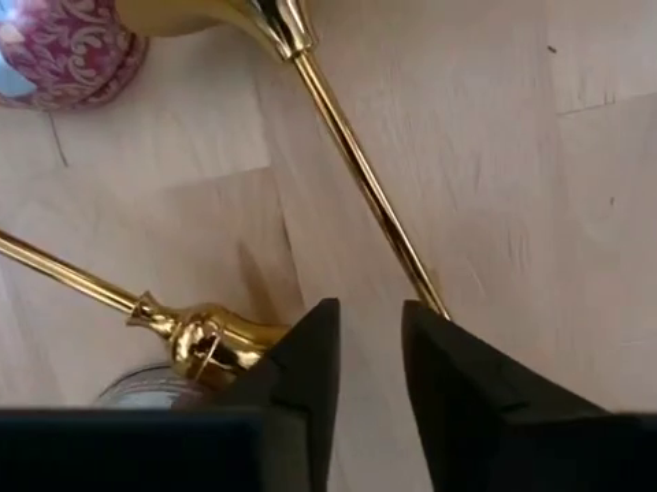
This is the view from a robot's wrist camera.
### How far are the spot at column 513, row 202 and the spot at column 155, row 71 from each other (inches)? Roughly is fine.
5 in

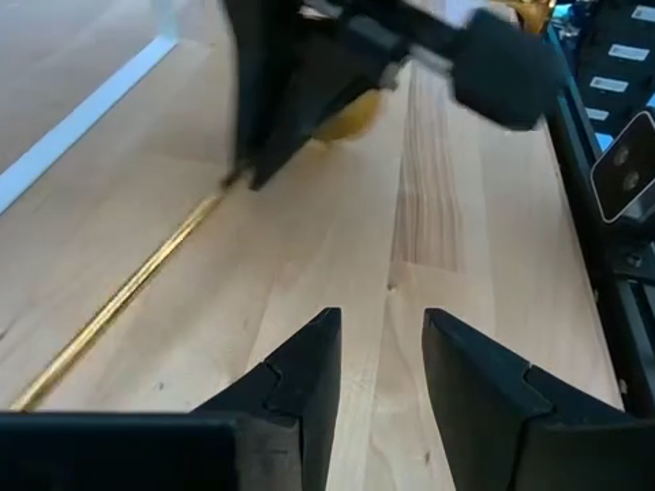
### How far are the spot at column 419, row 469 and the spot at column 573, row 180 from each other (inches)? Roughly is fine.
8 in

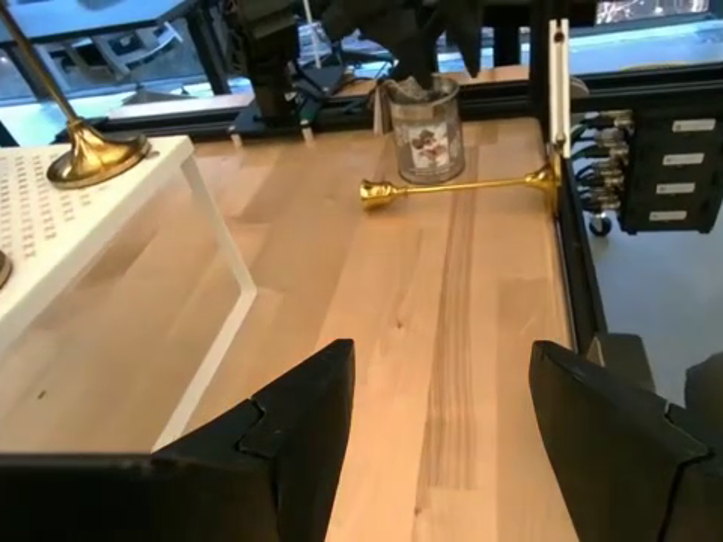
### How far are the spot at column 523, row 375 and the spot at column 677, row 23 from each other (inches)? Roughly is fine.
140 in

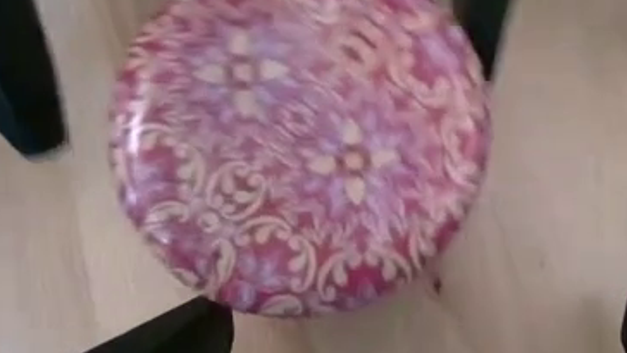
### How far are the spot at column 57, row 247 and the spot at column 438, row 117 from each other (inches)? Roughly is fine.
4 in

